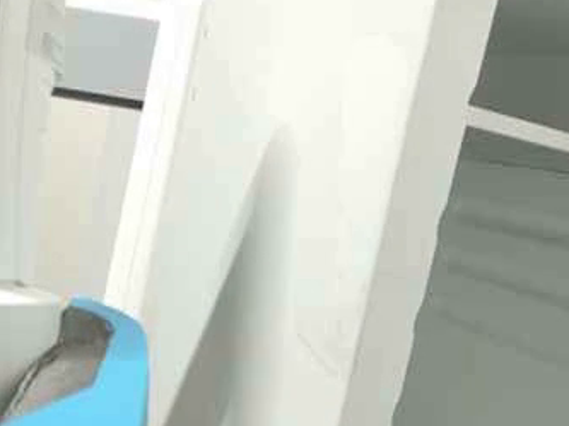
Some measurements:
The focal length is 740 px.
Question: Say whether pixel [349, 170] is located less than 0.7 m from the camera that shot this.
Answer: Yes

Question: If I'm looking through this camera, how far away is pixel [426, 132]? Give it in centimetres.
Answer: 31.7 cm

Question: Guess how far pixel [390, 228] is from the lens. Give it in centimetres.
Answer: 31.6 cm

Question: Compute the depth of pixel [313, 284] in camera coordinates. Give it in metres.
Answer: 0.346 m

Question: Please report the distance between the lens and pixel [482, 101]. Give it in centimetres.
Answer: 65.4 cm

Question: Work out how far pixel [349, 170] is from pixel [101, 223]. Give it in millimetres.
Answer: 320 mm

